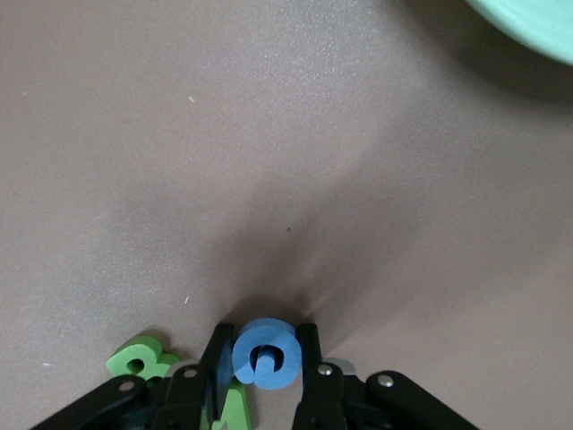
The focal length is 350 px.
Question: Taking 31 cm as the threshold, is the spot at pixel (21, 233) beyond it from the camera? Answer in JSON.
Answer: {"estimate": false}

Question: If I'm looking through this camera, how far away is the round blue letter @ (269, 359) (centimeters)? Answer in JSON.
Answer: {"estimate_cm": 14.2}

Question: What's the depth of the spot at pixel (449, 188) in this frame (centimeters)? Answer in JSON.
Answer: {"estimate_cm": 14.4}

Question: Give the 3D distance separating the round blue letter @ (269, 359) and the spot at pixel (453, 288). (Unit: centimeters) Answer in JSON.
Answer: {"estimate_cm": 8.6}

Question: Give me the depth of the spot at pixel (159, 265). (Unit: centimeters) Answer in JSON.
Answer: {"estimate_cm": 15.1}

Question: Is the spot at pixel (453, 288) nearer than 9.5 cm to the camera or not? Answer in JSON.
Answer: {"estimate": false}

